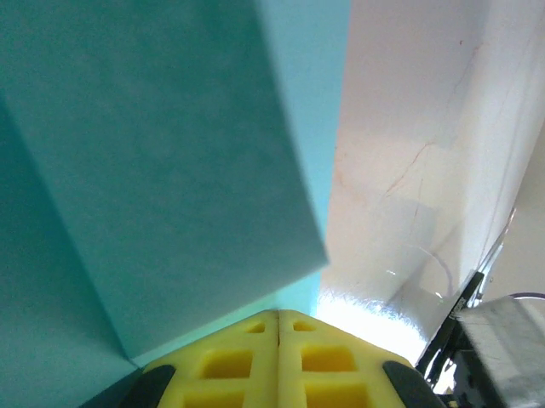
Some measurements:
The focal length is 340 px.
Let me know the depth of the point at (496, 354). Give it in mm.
122 millimeters

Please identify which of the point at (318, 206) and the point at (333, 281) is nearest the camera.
the point at (318, 206)

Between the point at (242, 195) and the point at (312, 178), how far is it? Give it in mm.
23 millimeters

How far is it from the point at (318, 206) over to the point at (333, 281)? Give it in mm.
36 millimeters

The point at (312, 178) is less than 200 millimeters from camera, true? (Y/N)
Y

